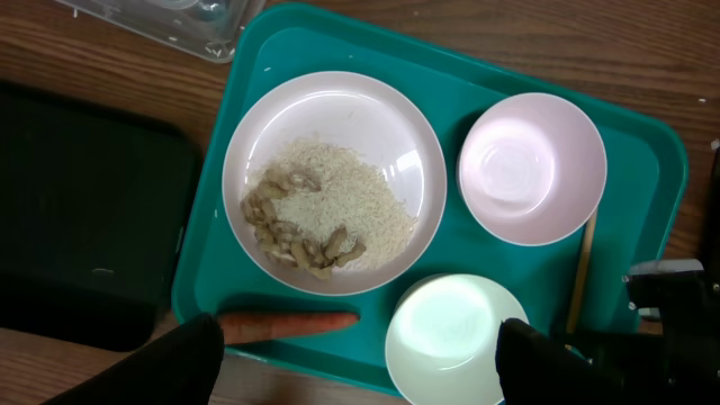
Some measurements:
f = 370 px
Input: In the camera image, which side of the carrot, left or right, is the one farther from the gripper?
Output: left
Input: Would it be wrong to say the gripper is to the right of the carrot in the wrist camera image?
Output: no
